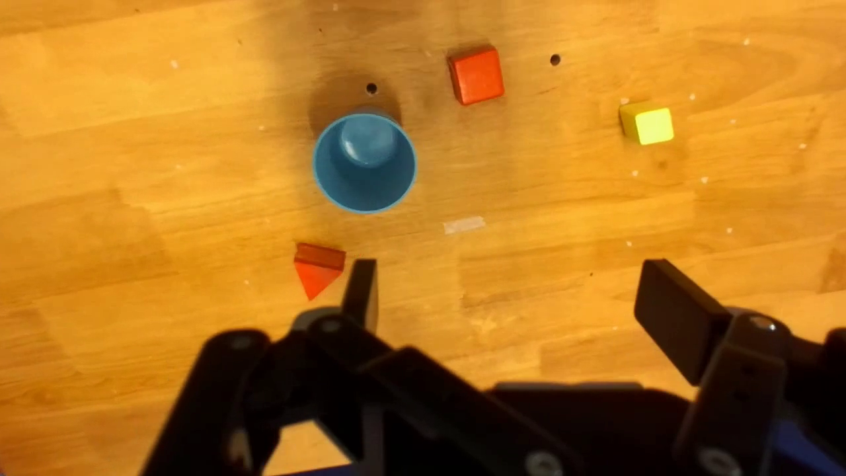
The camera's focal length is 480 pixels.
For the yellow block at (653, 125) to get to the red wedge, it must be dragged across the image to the left.
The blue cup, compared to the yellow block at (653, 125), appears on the left side in the image.
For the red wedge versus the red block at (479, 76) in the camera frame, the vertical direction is down.
